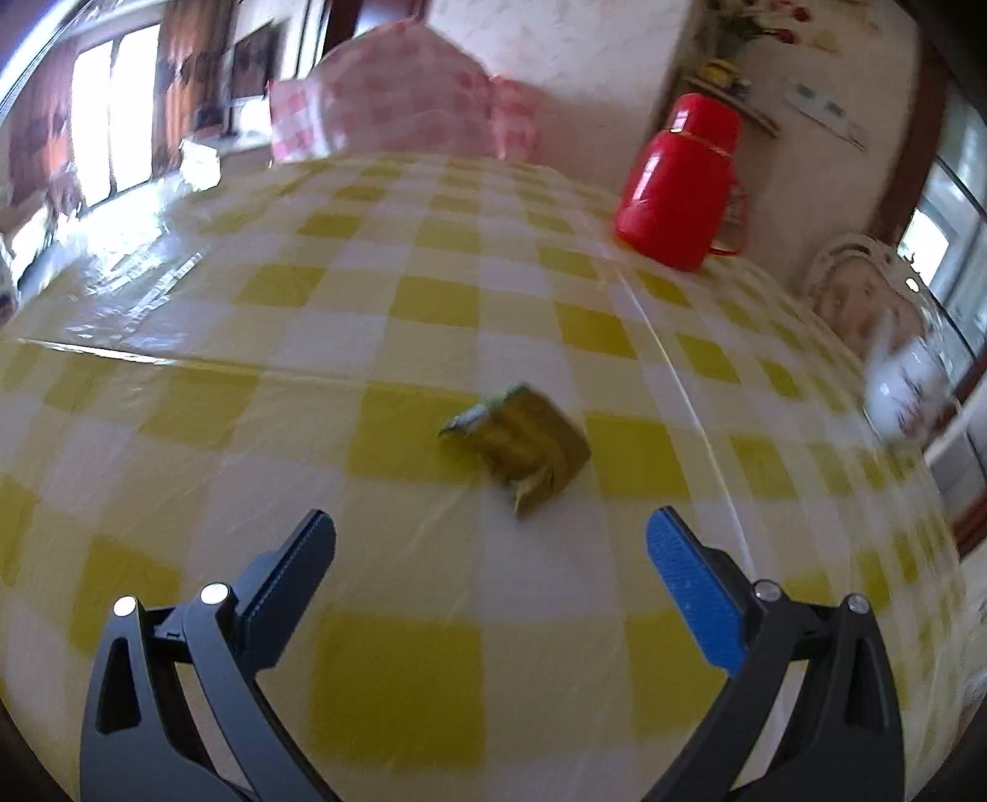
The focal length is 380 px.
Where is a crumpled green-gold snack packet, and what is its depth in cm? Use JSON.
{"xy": [521, 447], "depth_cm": 15.0}
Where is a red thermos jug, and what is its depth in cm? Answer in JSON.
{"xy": [683, 181], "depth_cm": 35.4}
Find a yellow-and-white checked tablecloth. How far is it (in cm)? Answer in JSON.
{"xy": [431, 297], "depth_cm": 24.4}
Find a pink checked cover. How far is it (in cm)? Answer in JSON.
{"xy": [394, 99], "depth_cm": 70.9}
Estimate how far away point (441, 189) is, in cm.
43.1
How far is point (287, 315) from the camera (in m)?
0.200
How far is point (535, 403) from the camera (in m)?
0.162
